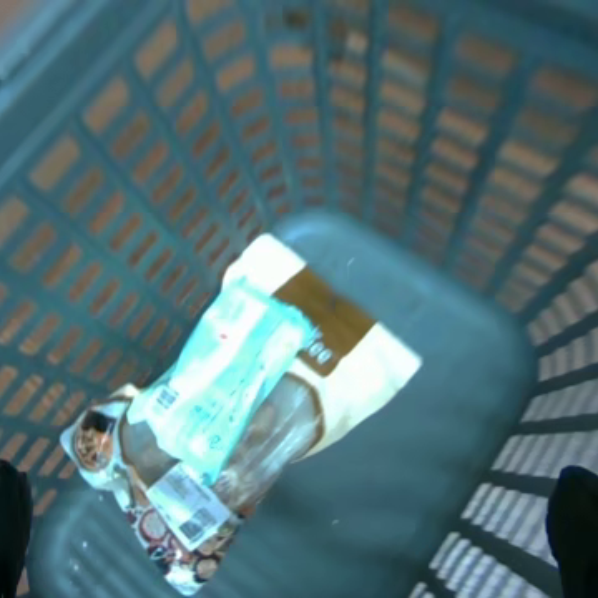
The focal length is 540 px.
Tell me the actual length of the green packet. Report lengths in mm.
121

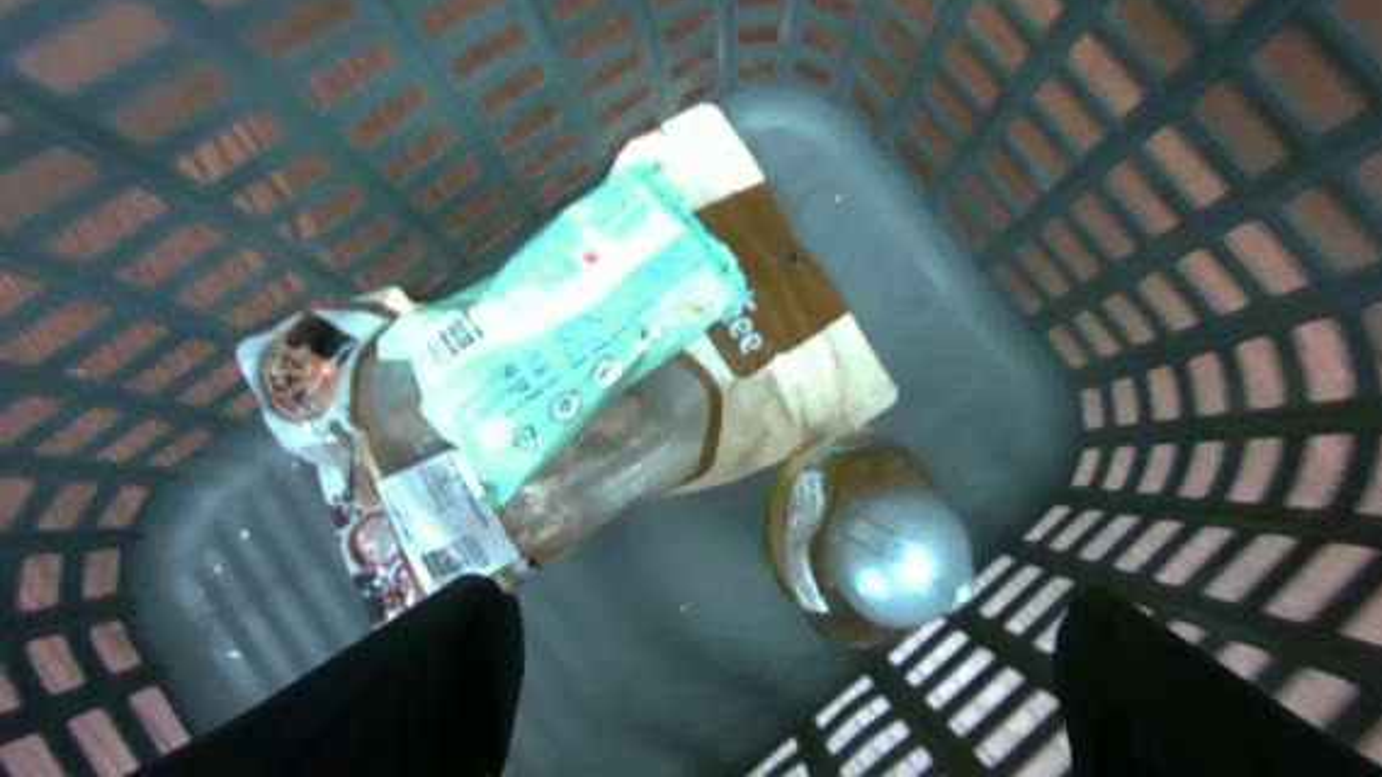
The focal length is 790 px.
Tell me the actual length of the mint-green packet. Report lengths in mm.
120

